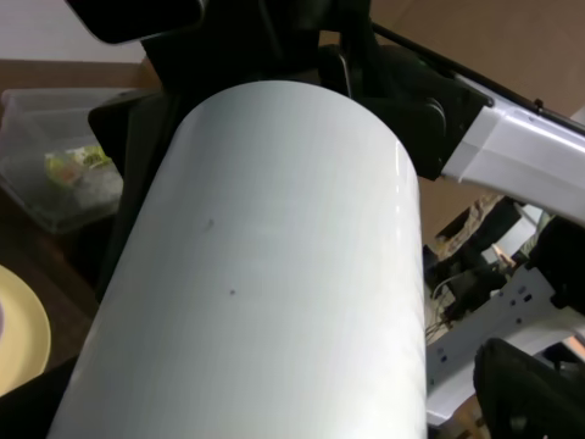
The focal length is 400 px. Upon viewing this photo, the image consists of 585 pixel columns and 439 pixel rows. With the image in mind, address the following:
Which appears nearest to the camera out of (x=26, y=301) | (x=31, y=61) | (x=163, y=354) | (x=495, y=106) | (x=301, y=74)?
(x=163, y=354)

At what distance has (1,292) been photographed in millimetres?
382

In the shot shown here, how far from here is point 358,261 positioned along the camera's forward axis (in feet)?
0.242

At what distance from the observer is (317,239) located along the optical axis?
7.1 centimetres

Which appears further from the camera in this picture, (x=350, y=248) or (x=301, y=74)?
(x=301, y=74)

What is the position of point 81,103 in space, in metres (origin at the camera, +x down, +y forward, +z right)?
(-0.156, 0.533, -0.283)

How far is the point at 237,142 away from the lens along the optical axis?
8.3 cm

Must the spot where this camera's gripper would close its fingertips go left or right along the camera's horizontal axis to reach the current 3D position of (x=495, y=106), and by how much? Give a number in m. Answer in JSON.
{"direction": "right", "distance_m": 0.115}

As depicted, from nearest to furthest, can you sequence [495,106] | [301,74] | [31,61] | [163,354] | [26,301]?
[163,354]
[301,74]
[495,106]
[26,301]
[31,61]

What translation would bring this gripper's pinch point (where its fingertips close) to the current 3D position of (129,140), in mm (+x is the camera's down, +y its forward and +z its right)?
(-58, 29, -52)

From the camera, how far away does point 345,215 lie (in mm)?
76

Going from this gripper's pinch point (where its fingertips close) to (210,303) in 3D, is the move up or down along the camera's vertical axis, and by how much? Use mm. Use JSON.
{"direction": "up", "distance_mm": 21}

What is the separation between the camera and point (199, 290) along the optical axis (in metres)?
0.064

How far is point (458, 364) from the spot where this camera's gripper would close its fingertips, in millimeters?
358

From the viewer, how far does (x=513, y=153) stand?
0.236 m

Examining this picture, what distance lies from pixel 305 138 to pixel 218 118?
0.070 feet

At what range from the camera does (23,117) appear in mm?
458

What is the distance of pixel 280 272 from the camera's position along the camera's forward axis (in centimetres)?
6.6

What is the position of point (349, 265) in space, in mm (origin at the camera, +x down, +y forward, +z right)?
(8, 72, 10)

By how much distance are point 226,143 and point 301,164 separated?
17mm

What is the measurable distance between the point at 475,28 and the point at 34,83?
828 millimetres

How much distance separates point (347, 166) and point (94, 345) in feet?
0.193

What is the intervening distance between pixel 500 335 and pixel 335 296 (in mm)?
367

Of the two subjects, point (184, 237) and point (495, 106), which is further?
point (495, 106)

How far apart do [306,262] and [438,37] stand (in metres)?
0.893

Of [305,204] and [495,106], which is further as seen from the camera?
[495,106]

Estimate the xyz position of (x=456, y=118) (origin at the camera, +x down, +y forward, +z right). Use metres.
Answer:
(-0.056, 0.219, 0.092)
